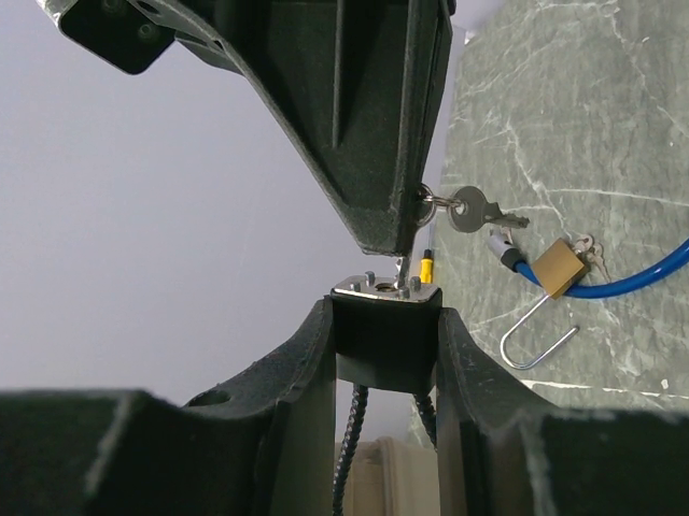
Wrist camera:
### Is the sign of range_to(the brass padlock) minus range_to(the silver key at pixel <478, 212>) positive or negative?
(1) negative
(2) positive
2

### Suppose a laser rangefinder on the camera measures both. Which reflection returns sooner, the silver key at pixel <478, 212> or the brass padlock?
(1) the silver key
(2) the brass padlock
1

